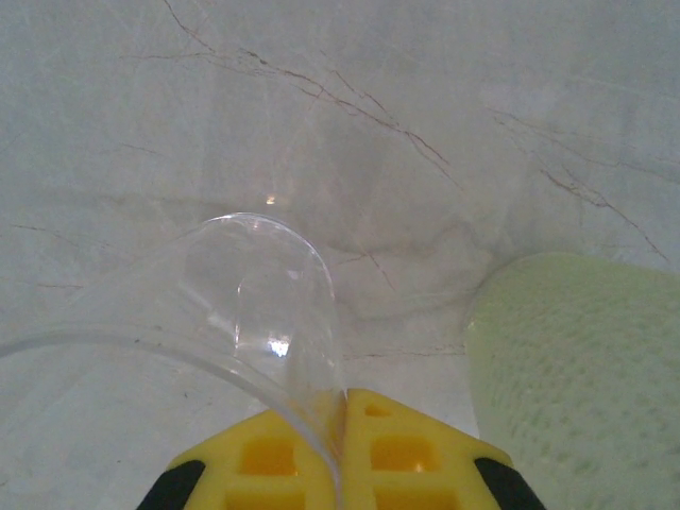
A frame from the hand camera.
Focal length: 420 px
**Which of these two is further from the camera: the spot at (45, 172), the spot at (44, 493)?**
The spot at (44, 493)

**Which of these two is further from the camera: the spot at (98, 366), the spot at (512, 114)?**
The spot at (98, 366)

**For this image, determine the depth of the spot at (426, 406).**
15.7 centimeters

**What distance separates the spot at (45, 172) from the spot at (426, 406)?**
16.1 centimeters

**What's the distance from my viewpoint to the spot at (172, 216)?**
14.5 centimeters

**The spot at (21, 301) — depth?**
15.7 centimeters

